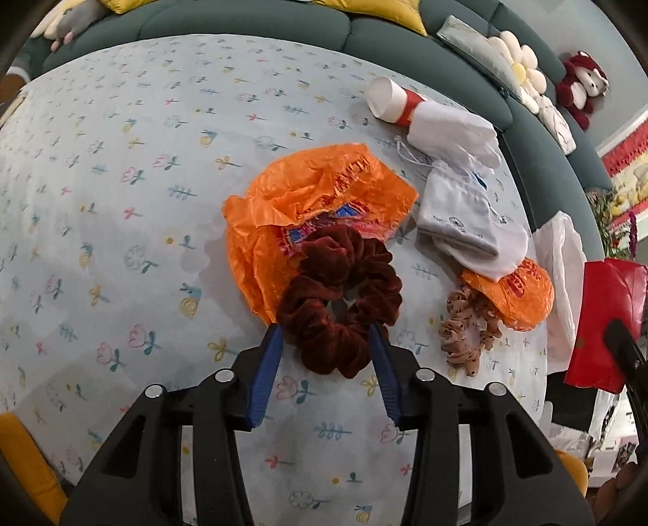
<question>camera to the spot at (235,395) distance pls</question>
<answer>~6.9 centimeters</answer>
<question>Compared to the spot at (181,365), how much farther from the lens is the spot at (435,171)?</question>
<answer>~9.1 centimeters</answer>
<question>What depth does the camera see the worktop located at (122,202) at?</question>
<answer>~13.8 centimeters</answer>
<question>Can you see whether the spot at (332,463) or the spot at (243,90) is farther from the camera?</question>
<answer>the spot at (243,90)</answer>
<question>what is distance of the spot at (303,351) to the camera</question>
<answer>~12.9 centimeters</answer>
